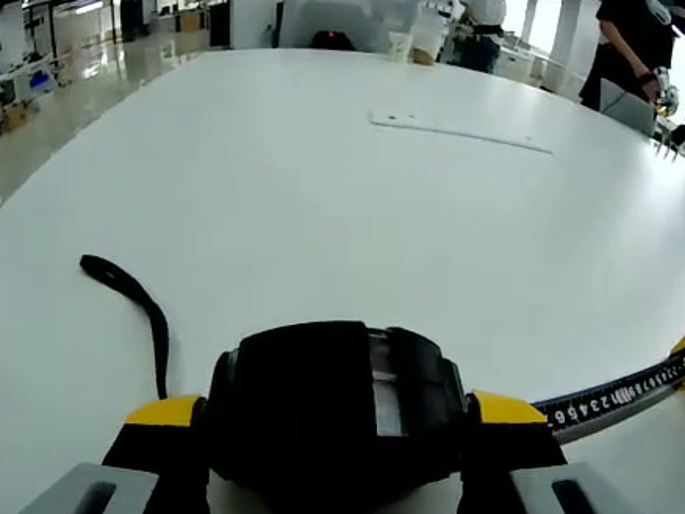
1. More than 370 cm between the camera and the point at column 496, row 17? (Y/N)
N
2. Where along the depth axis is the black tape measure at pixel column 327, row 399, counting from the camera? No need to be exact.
7 cm
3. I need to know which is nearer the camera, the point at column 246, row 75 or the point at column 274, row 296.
the point at column 274, row 296
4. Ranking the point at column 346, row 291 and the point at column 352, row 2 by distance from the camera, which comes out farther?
the point at column 352, row 2
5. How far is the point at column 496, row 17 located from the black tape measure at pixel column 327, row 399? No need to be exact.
305 cm
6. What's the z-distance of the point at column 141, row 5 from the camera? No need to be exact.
351 cm
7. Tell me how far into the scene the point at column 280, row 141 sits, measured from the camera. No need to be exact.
36 cm
